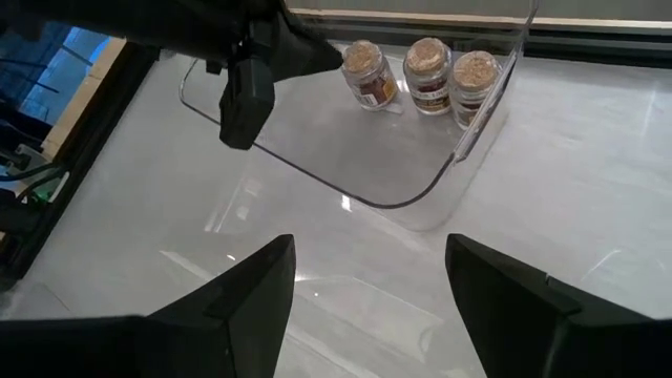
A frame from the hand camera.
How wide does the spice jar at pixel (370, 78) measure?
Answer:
From the image, the width of the spice jar at pixel (370, 78) is estimated at 3.8 centimeters.
